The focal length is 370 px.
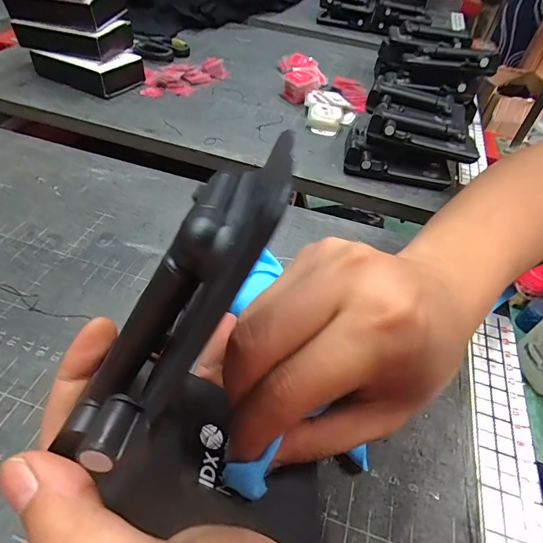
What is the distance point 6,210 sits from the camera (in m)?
0.298

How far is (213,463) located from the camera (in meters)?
0.146

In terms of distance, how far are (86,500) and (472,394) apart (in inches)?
8.37

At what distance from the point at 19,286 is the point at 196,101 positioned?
31.3 centimetres

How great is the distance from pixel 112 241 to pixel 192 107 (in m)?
0.238

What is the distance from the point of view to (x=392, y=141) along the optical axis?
14.04 inches

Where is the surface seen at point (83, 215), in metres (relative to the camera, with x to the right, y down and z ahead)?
(-0.155, -0.046, 0.302)

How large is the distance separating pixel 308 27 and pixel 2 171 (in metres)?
0.626

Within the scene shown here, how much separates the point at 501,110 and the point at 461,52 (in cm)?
204.8

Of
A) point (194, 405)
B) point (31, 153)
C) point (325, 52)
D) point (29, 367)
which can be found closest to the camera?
point (194, 405)

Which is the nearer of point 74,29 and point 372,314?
point 372,314

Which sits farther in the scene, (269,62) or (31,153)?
(269,62)

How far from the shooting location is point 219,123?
0.423m

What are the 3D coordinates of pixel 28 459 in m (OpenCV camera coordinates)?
(-0.070, 0.054, 0.106)

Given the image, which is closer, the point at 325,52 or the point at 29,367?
the point at 29,367

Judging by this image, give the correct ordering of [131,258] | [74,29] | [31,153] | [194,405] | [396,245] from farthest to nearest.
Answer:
[74,29]
[31,153]
[396,245]
[131,258]
[194,405]

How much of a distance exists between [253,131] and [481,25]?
5.811 feet

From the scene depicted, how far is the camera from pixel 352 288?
5.04 inches

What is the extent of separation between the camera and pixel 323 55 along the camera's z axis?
62.9 centimetres

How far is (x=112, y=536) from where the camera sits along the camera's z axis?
95mm

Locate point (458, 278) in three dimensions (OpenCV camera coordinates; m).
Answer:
(0.095, 0.004, 0.186)

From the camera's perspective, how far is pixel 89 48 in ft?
1.363

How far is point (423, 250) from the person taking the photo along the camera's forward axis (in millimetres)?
204
